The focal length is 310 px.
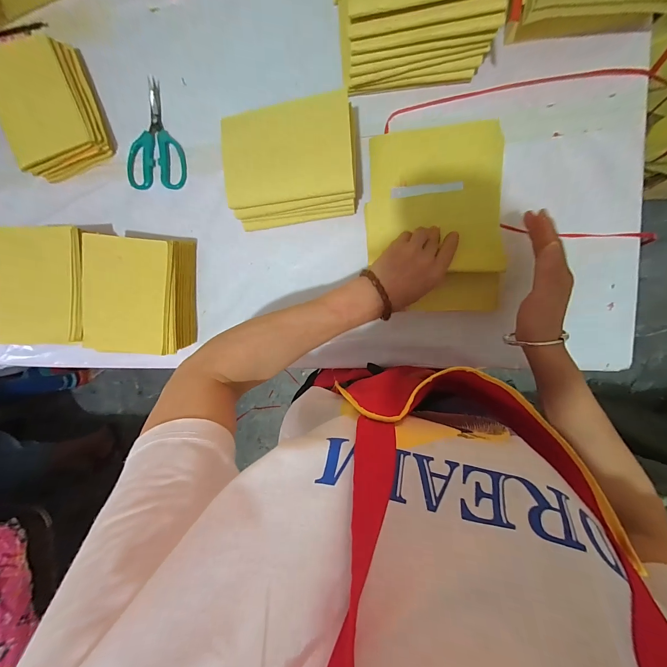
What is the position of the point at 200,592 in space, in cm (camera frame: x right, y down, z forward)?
(-6.2, 12.0, 14.0)

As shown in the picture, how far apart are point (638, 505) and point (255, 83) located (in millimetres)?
714

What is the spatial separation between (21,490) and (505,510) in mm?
1746

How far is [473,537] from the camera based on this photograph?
0.158 meters

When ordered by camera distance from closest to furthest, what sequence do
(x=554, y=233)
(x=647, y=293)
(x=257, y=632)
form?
1. (x=257, y=632)
2. (x=554, y=233)
3. (x=647, y=293)

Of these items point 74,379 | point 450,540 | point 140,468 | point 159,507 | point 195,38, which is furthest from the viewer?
point 74,379

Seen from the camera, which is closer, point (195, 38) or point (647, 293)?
point (195, 38)

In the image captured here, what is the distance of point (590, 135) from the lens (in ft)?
1.285

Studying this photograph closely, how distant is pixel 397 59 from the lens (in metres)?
0.365

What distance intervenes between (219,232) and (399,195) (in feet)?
0.899

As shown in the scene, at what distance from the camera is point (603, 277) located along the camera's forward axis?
0.406 meters

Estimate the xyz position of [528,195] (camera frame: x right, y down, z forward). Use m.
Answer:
(0.260, -0.184, 0.411)

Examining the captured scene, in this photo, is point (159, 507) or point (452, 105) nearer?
point (159, 507)

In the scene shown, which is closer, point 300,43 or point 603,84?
point 603,84

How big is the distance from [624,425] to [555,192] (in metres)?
1.343

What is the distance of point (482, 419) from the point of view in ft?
0.795

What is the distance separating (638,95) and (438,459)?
52.0 centimetres

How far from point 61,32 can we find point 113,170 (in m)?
0.230

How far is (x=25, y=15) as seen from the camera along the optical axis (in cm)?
48.7

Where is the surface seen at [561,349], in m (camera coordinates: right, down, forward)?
(0.233, 0.016, 0.316)

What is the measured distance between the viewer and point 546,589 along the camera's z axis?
0.457 feet

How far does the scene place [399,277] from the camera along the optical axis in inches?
13.27

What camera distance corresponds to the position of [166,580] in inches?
5.56
